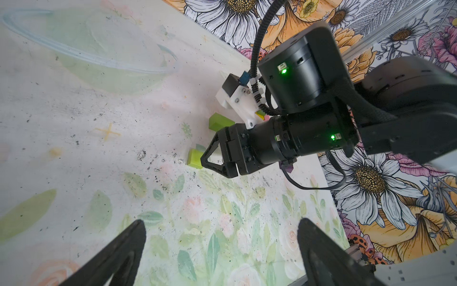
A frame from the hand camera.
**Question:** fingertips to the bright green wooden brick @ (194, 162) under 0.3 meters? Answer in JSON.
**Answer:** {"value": true}

